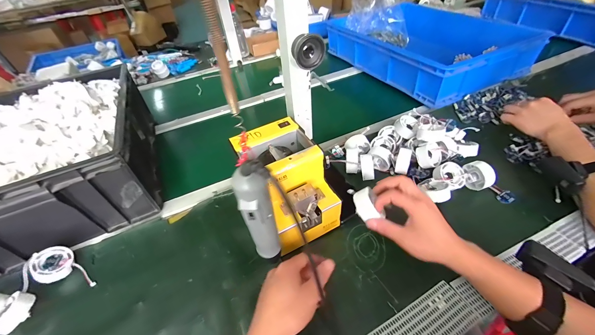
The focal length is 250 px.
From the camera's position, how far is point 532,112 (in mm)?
543

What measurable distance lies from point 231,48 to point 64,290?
93.6 centimetres

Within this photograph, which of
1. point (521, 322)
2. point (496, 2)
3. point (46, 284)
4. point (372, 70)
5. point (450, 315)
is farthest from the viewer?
point (496, 2)

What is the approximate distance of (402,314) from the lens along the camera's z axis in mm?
355

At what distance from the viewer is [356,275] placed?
0.40m

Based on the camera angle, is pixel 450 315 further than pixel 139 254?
No

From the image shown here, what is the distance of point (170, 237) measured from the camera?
490mm

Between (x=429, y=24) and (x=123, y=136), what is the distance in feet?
3.62

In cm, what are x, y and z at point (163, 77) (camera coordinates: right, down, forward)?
(-56.3, -37.7, 105.1)

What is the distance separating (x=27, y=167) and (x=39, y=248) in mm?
146

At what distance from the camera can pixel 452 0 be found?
4.537 feet

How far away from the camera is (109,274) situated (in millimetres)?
445

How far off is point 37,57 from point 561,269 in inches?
100.00

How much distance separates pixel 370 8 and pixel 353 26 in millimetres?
91

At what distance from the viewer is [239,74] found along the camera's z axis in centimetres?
108.7

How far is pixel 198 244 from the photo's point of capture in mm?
469

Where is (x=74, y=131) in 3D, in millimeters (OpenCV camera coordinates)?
(-449, -73, 505)

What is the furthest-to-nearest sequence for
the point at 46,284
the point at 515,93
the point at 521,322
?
the point at 515,93 → the point at 46,284 → the point at 521,322

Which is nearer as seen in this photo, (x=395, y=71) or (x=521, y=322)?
(x=521, y=322)

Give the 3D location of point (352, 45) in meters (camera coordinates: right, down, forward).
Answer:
(0.198, -0.436, 0.898)

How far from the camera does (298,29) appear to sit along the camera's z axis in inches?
15.88

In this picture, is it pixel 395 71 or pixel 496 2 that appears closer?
pixel 395 71

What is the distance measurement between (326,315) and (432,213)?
20.7 centimetres
